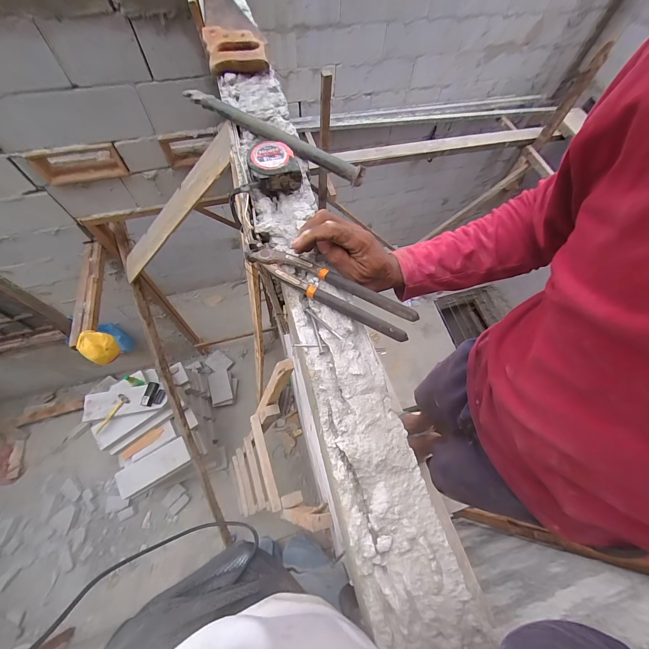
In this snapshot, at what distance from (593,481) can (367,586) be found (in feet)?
0.753

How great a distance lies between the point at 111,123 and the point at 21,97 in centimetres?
27.1

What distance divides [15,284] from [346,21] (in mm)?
2628

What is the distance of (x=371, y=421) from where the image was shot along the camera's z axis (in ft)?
0.974

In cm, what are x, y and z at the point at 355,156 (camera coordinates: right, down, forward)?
(21.7, -119.5, 212.5)

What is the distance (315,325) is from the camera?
0.354 m

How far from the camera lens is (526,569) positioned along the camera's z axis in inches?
50.92

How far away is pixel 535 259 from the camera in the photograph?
388mm

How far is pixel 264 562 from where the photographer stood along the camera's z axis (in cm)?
39.9

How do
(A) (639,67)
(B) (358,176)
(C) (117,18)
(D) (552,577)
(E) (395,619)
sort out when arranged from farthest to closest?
1. (D) (552,577)
2. (C) (117,18)
3. (B) (358,176)
4. (E) (395,619)
5. (A) (639,67)

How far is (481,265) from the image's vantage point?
0.395 meters

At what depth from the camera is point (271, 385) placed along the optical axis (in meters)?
1.002

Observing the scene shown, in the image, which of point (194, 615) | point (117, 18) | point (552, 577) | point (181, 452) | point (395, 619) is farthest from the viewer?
point (181, 452)

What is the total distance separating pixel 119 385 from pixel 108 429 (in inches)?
13.62

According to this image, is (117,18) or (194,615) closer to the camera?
(194,615)

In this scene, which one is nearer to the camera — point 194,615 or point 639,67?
point 639,67

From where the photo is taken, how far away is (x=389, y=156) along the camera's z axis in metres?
2.172

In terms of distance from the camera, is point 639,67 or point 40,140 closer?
point 639,67

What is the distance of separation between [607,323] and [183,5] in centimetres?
154.8

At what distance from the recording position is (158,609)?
338 mm

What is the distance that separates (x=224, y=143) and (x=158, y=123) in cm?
34.0

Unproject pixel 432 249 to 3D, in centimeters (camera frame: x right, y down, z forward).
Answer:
(14.4, -9.9, 39.8)

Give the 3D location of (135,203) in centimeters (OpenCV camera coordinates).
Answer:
(-100.6, -64.8, 159.5)
